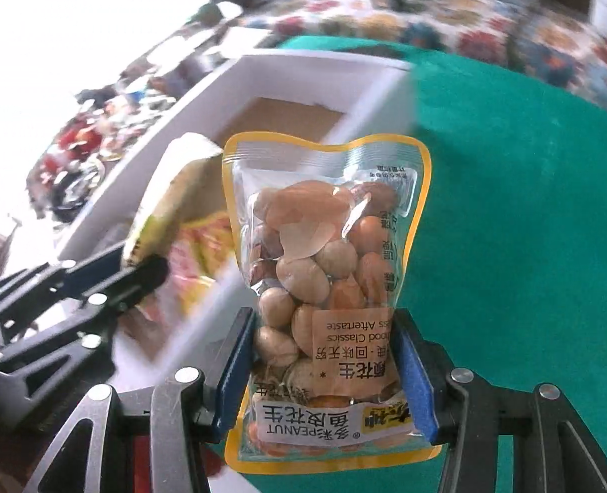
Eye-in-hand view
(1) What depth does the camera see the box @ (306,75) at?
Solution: 41.9 cm
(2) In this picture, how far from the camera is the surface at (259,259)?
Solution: 11.7 cm
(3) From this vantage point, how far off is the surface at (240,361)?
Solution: 9.2 cm
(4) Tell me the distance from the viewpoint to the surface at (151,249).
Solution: 15.9 cm
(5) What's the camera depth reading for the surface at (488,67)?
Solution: 40.7 cm
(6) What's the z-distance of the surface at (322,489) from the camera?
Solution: 21.5 cm
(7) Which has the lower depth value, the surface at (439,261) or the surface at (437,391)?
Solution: the surface at (437,391)
